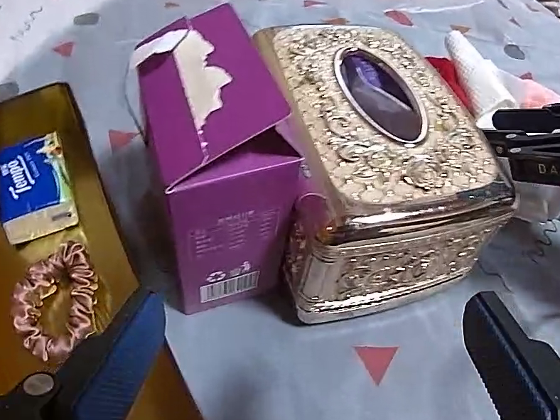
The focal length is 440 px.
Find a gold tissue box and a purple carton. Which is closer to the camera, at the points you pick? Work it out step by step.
Gold tissue box: at (405, 191), depth ≈ 20.1 cm
Purple carton: at (227, 172), depth ≈ 17.1 cm
Compare the depths: 17.1 < 20.1
Answer: purple carton
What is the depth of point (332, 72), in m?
0.252
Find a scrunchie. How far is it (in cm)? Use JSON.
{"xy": [69, 265], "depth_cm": 22.2}
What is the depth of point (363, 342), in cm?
25.1
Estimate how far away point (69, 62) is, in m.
0.387
